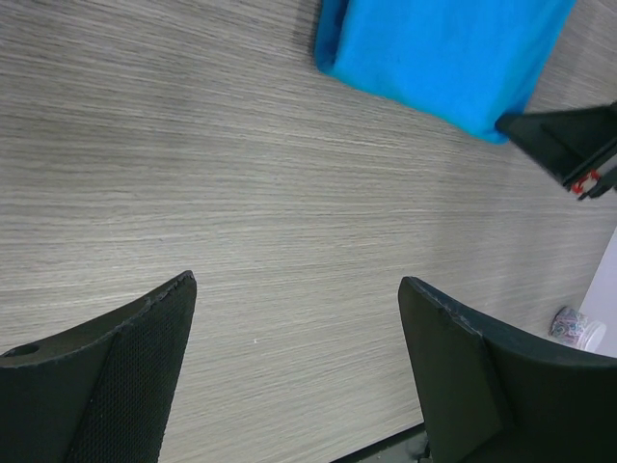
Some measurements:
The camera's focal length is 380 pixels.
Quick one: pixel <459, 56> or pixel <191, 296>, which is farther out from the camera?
Pixel <459, 56>

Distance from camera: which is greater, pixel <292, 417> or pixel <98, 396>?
Pixel <292, 417>

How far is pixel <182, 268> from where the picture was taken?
0.236 m

